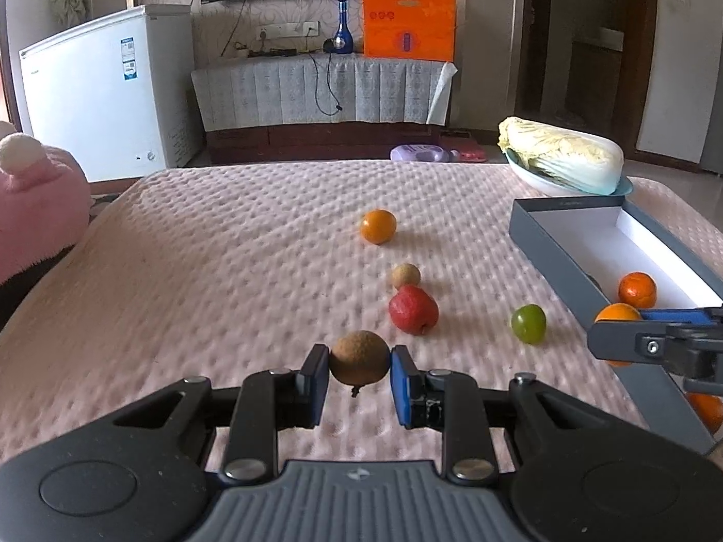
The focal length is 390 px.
Question: Taking the box at x=583, y=244 as the fixed target, in which direction, right or left, must the apple at x=414, y=312 travel within the frame?
Answer: right

Question: Left or right: which way does the apple at x=414, y=312 travel to reach the plate at x=546, y=186 in this shot?
Answer: right

Question: Given the apple at x=414, y=312, is the plate at x=546, y=186 down or up from it in the picture?
Answer: up

Question: The brown kiwi at x=359, y=356: which way does the box at x=583, y=244 have to move to get there, right or left?
Answer: left

